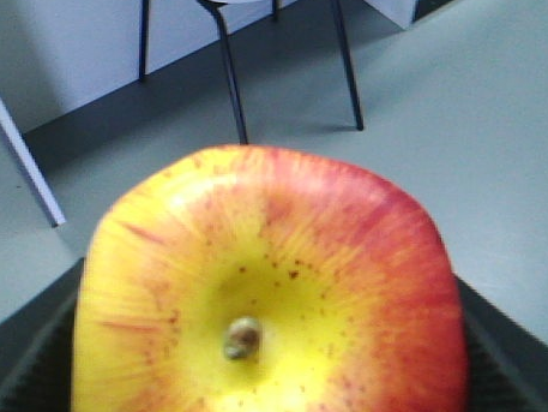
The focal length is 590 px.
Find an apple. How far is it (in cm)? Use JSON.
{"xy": [272, 306], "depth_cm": 9.7}
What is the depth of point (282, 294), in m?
0.097
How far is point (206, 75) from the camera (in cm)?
170.5
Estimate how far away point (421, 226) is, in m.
0.100
